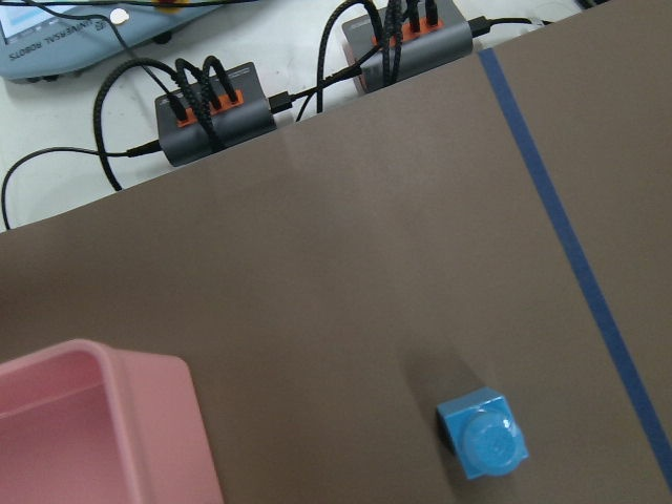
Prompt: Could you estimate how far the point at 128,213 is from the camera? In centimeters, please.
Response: 31.3 cm

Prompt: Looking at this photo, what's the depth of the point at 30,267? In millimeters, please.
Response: 311 mm

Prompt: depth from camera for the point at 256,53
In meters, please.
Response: 0.445 m

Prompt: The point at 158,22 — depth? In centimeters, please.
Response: 42.3 cm

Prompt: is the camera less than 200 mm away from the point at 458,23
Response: no

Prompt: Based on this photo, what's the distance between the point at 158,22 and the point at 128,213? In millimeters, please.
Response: 209 mm

